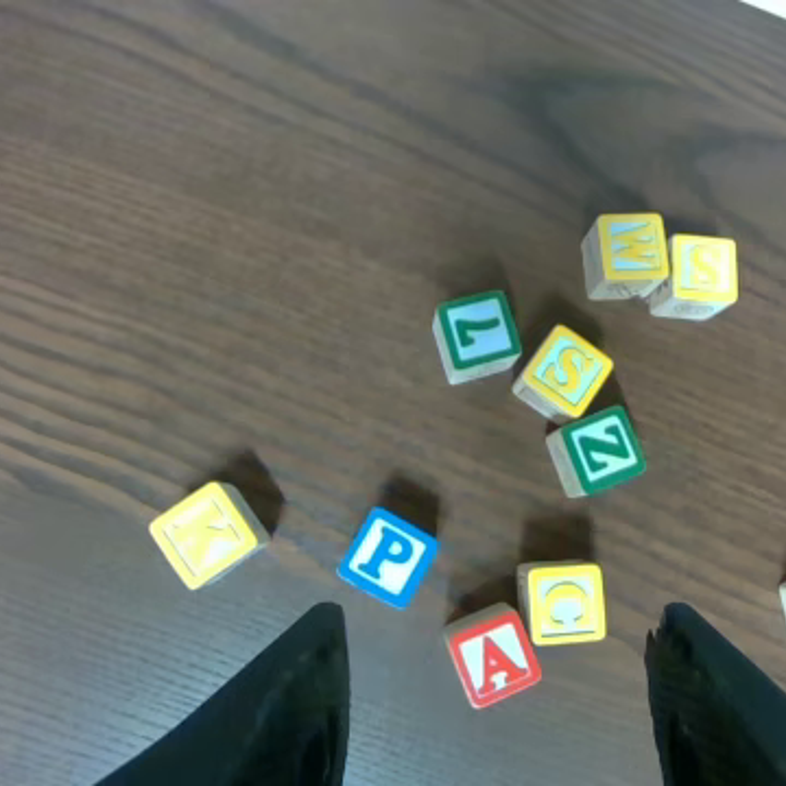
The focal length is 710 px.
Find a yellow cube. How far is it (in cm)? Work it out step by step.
Location: (560, 586)
Endpoints: (520, 606), (602, 599)
Size in pixels = sqrt((602 - 520)^2 + (606 - 599)^2) = 82 px
Actual size ≈ 3.3 cm
Depth = focal length * actual size / size in pixels = 710 * 3.3 / 82 = 28.6 cm
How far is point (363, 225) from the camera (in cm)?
33.0
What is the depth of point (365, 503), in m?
0.307
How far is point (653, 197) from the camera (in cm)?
35.3
